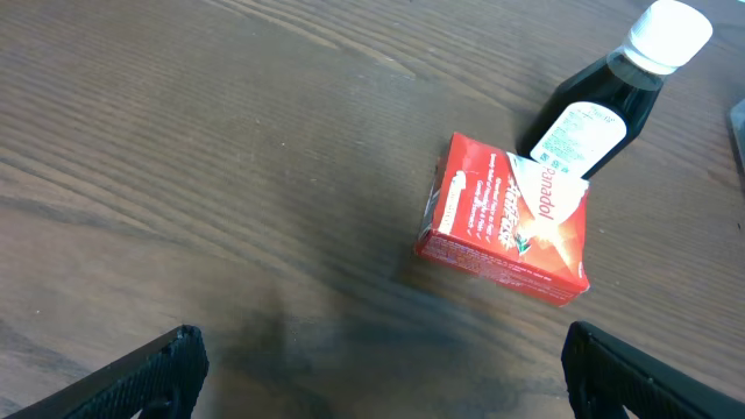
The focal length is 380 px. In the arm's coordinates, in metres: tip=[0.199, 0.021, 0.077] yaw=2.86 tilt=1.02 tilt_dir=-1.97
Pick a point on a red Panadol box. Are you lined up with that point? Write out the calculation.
Red Panadol box: at (503, 228)
Where the gripper would land, going straight down: (333, 387)
Gap right in the image: about 0.079 m
Gap up in the image: about 0.073 m
Image right, in the arm's axes = (cos(yaw), sin(yaw)) = (cos(2.86), sin(2.86)) = (-0.961, 0.278)
Image up, in the arm's axes = (-sin(yaw), cos(yaw)) = (-0.278, -0.961)
Move = gap right * image right + gap up * image up = 0.079 * (-0.961, 0.278) + 0.073 * (-0.278, -0.961) = (-0.096, -0.048) m
Goal = tip + move = (0.199, 0.021) + (-0.096, -0.048) = (0.103, -0.027) m
Distance to move = sqrt((-0.096)^2 + (-0.048)^2) = 0.107 m
Lined up (within 0.02 m)? 0.107 >= 0.02, so no
